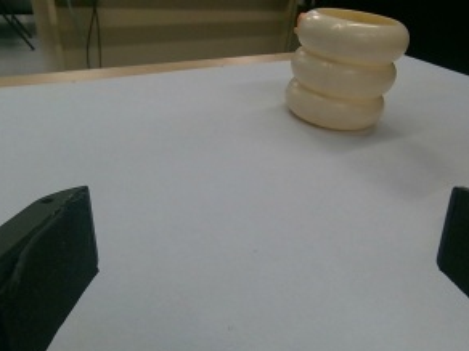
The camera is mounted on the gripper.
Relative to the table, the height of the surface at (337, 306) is 0 cm.
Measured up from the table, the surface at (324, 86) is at 4 cm.
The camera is 15 cm above the table.
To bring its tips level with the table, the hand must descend 8 cm.
